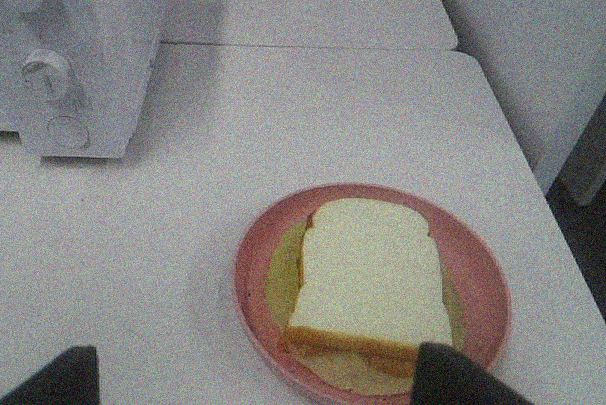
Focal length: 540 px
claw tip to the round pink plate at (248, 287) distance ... 29.6cm
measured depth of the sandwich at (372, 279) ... 37.9cm
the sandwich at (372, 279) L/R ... Right
